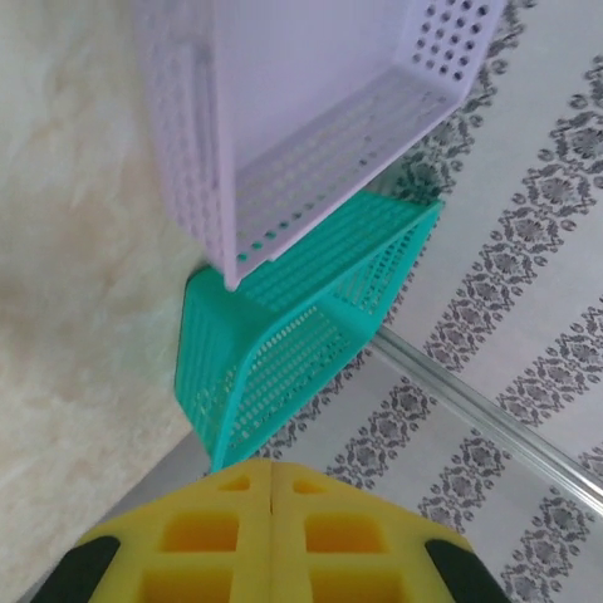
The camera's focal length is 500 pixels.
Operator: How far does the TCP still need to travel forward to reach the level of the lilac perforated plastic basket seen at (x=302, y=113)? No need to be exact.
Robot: 38 centimetres
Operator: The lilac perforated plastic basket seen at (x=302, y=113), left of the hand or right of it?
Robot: right
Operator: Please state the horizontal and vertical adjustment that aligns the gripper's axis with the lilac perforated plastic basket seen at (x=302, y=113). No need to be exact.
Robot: 3 centimetres right, 3 centimetres up
